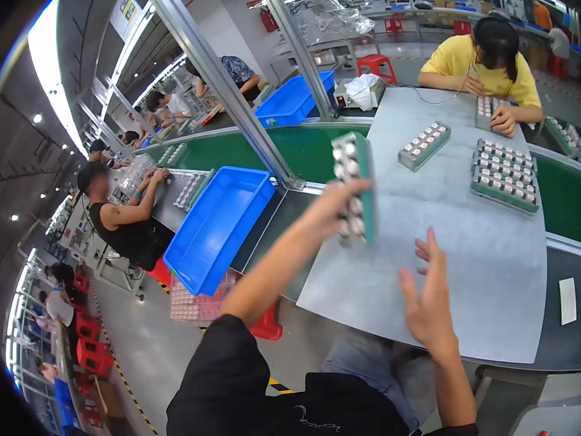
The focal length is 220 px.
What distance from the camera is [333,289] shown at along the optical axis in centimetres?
45.1

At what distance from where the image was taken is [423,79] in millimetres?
697

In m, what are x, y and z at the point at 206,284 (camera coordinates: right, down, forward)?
(-0.241, 0.186, 0.584)

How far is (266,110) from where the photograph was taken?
1017 mm

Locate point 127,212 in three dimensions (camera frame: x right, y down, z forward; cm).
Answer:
(-92.5, -3.0, 100.5)

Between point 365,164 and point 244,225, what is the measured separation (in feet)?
1.350

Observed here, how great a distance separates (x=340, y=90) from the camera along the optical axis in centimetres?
79.8

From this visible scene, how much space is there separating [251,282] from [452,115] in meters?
0.784

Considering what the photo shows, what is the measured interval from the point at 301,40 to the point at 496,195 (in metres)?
0.739

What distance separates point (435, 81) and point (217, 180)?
99.4 centimetres

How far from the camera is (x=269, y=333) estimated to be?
1163mm

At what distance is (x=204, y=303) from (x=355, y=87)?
112.1 cm

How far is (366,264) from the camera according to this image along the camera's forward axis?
1.470 feet

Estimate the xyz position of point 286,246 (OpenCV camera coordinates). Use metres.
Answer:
(-0.006, 0.044, 0.349)

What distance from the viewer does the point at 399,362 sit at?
0.527m

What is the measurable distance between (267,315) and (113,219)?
1043 mm

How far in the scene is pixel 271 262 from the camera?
350 mm

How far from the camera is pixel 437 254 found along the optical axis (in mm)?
253
